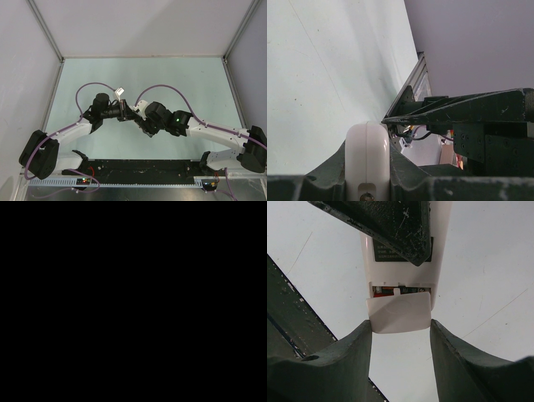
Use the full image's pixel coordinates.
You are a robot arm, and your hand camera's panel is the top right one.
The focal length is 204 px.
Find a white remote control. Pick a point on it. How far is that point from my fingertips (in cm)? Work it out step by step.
Where the fingertips would meet: at (370, 140), depth: about 14.9 cm
White remote control: at (367, 157), depth: about 7.6 cm
Forward = object depth - fingertip depth = 7.6 - 14.9 = -7.3 cm
Right of the fingertips: about 0.0 cm
Down from the fingertips: about -0.3 cm
Straight-line distance = sqrt(forward^2 + right^2 + down^2) = sqrt((-7.3)^2 + 0.0^2 + (-0.3)^2) = 7.3 cm
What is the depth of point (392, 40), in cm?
53.1
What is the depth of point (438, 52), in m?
0.711
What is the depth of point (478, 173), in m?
0.196
